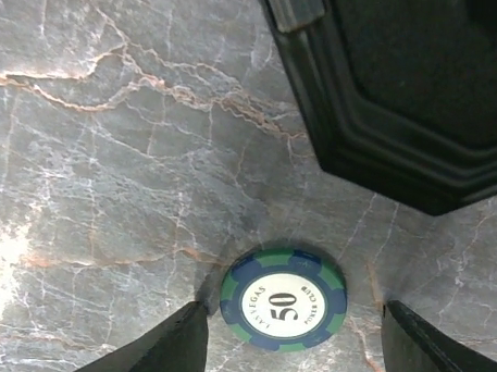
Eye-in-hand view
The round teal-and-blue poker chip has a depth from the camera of 5.6in.
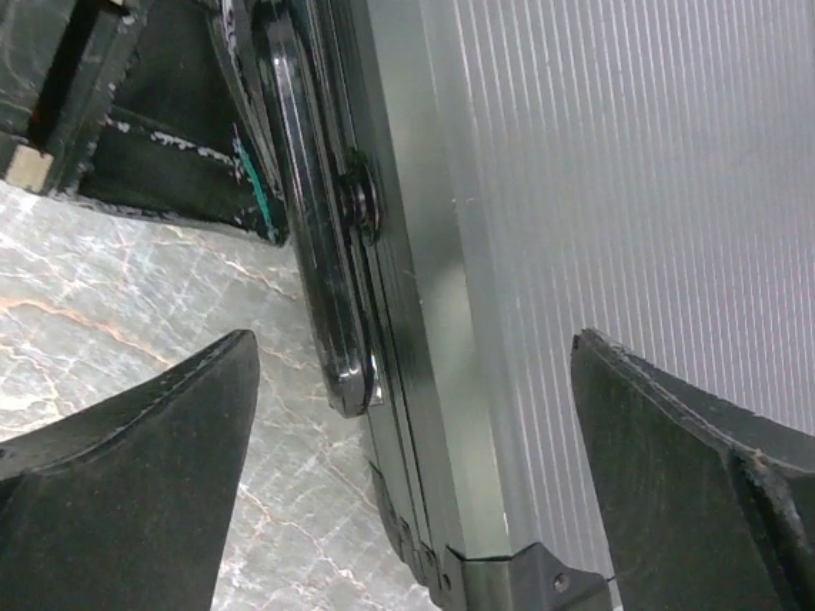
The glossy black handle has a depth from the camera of 7.7in.
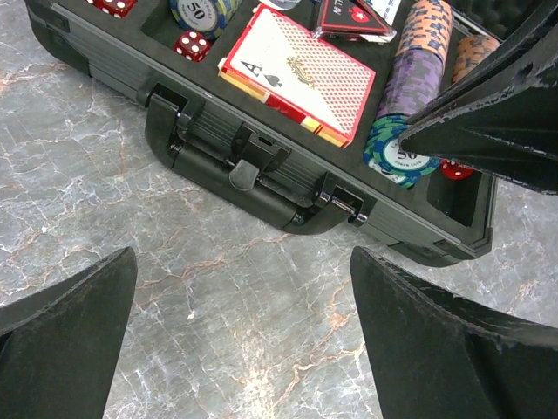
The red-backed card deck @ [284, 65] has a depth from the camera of 9.1in.
